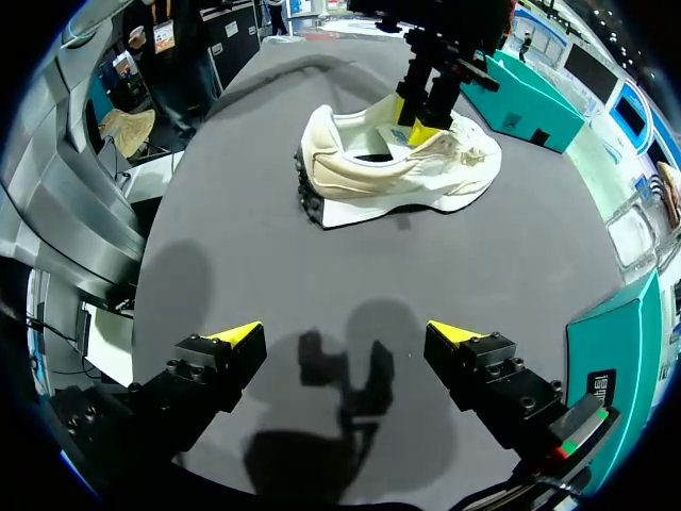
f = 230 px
What's farther from the viewpoint: the spot at (292, 338) or the spot at (370, 70)? The spot at (370, 70).
Is the spot at (286, 211) more distant from the camera than 50 cm? Answer yes or no. No.
So how far away from us is the spot at (515, 232) in this picture, in centimetres? A rough figure will do. Around 26 cm.
camera to the spot at (285, 359) distance pls
[centimetres] A rough figure will do. Around 19 cm.
Tell me the distance from the viewpoint to the spot at (398, 270). [centimetres] A rough figure will do. Around 23 cm.
Checking: how far is the spot at (302, 432) from my camera right now, in centimetres? A rough figure will do. Around 16 cm.
How far do you reckon the spot at (285, 359) is from the spot at (398, 270), in centimetres? A rough figure will do. Around 15 cm.
